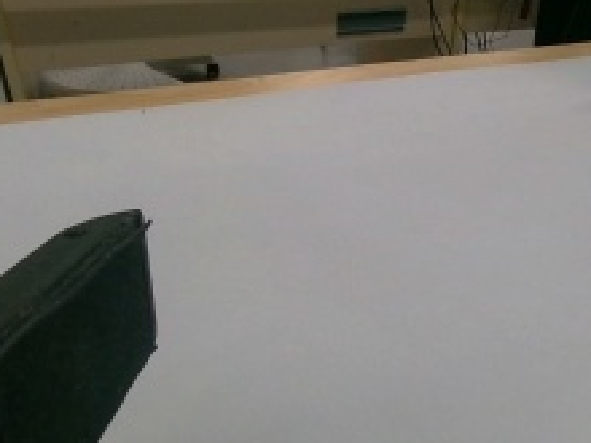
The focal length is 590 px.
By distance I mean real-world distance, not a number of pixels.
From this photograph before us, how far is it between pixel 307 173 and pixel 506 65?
10.90 inches

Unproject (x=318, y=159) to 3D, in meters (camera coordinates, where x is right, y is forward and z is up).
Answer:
(0.015, 0.351, 0.037)

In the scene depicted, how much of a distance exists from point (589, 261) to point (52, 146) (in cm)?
30.7

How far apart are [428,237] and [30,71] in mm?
1298

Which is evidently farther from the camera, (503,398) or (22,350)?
(503,398)

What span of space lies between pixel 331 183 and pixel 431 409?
0.522 feet

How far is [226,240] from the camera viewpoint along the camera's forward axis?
0.281m

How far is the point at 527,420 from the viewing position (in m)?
0.189

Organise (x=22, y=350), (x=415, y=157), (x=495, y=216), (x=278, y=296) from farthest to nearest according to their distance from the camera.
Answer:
(x=415, y=157), (x=495, y=216), (x=278, y=296), (x=22, y=350)

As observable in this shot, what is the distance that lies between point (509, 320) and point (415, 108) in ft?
0.747

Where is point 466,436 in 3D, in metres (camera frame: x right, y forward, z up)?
(0.055, 0.186, -0.069)

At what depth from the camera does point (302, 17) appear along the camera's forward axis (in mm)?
1498

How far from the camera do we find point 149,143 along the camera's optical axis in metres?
0.368

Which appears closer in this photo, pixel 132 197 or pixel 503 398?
pixel 503 398

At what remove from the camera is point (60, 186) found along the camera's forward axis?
0.324 m

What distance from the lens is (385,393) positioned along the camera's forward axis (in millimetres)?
201

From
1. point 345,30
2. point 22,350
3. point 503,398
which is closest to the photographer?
point 22,350

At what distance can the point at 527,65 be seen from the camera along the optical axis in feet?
1.692

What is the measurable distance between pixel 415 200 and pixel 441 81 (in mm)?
197

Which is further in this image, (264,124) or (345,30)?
(345,30)

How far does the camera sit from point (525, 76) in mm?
486

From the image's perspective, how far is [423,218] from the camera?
29.6 cm

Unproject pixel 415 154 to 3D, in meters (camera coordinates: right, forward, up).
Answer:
(0.075, 0.358, 0.042)
